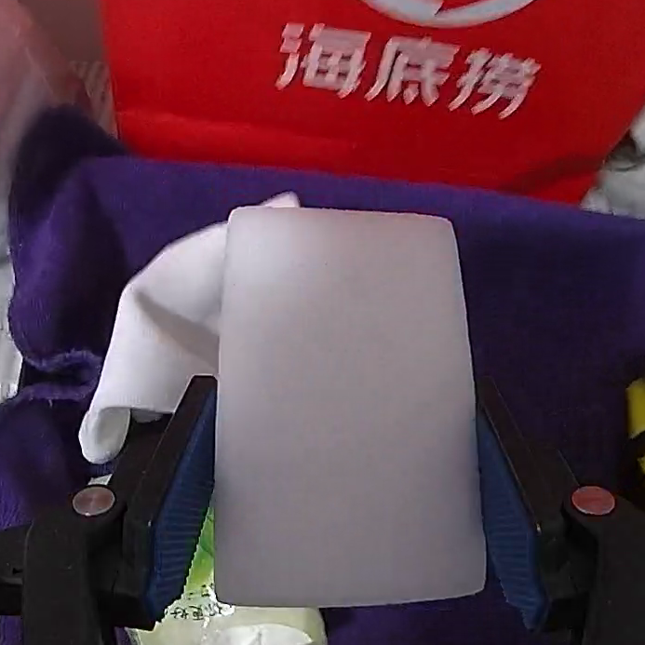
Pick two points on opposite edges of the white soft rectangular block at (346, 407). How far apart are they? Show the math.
Physical size ≈ 5.2 cm
Endpoints: (218, 407), (474, 407)
Size in the image = 474 - 218 = 256 px
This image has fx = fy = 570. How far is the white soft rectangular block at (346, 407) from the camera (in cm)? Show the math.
Depth = focal length * physical size / size in the image = 570 * 5.2 / 256 = 11.6 cm
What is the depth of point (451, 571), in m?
0.103
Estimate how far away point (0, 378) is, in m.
0.194
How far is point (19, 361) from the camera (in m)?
0.199
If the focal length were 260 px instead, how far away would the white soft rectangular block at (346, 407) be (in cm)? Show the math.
Depth = focal length * physical size / size in the image = 260 * 5.2 / 256 = 5.3 cm
